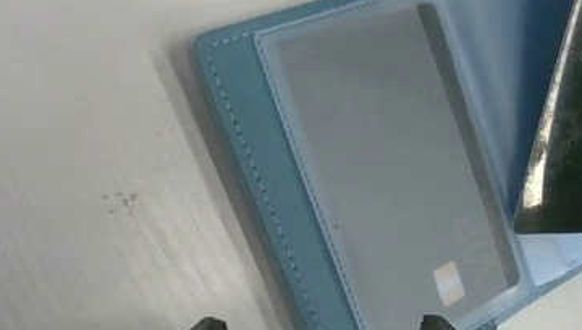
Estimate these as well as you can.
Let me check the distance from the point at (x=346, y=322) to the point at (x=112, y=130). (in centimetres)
7.3

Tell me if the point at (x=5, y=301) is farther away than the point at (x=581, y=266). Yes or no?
no

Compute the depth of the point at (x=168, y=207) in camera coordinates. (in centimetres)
16.7

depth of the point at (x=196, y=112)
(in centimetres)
17.3

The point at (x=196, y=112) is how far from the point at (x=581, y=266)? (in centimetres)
13.1

